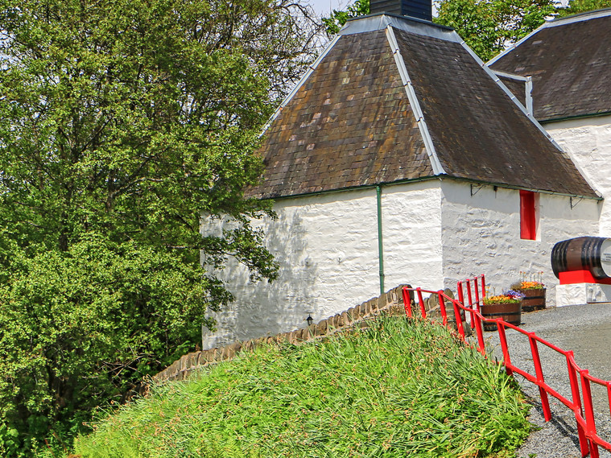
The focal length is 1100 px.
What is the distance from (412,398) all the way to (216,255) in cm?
1246

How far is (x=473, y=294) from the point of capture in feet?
75.9

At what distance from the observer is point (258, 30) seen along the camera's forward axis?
32257mm

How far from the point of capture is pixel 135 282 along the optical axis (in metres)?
20.9

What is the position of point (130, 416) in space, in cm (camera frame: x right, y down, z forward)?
(-306, 330, 1911)

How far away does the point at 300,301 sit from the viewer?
82.2 ft

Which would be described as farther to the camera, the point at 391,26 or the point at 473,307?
the point at 391,26

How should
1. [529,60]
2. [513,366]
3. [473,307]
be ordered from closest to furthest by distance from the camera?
[513,366] → [473,307] → [529,60]

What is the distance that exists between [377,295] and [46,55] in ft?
28.2

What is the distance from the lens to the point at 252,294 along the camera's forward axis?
25.7 metres

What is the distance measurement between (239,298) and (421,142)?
558cm

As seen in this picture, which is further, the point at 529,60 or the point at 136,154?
the point at 529,60

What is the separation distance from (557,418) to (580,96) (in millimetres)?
19413

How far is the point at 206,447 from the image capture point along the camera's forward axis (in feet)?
48.7

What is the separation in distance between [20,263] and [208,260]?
5.69 meters

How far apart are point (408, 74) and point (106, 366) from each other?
31.8 ft

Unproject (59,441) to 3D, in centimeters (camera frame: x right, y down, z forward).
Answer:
(-486, 422, 2142)

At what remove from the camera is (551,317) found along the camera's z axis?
2165cm

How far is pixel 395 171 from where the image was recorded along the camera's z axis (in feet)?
78.6

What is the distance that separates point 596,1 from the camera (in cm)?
4279

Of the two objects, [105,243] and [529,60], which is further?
[529,60]

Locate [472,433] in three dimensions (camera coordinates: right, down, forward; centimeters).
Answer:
(180, 222, 1213)

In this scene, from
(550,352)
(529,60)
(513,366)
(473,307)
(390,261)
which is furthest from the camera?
(529,60)
